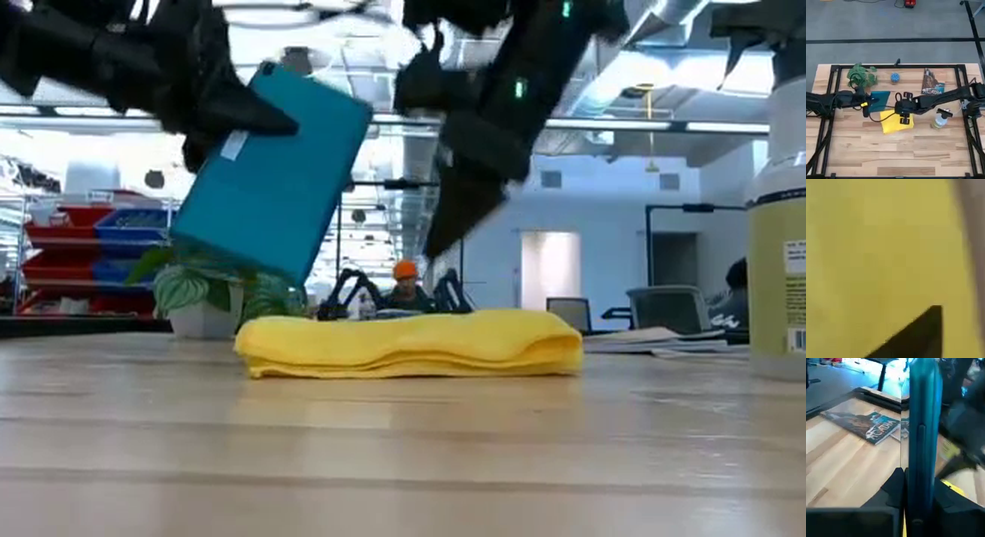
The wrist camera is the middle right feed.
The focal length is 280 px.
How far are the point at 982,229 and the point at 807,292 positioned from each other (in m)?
0.123

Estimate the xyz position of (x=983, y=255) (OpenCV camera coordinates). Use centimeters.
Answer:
(6.3, -0.9, 19.6)

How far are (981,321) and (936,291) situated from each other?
38 mm

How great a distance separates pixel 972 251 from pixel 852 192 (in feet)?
0.294

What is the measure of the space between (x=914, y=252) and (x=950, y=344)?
65 mm

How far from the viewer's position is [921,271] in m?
0.183

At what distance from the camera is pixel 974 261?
0.638ft

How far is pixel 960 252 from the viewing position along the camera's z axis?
0.641ft

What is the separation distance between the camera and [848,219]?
0.623 feet

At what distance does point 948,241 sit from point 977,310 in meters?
0.052

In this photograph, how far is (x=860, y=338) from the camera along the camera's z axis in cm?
17.3

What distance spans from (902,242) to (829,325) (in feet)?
0.215

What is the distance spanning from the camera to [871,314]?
176mm

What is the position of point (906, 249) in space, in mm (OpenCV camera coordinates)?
(8, -12, 184)

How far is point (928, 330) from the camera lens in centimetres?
7.9

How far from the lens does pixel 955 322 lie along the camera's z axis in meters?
0.187

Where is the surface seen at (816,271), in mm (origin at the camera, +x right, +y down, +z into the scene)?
(-47, 2, 188)

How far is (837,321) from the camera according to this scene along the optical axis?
0.582 feet
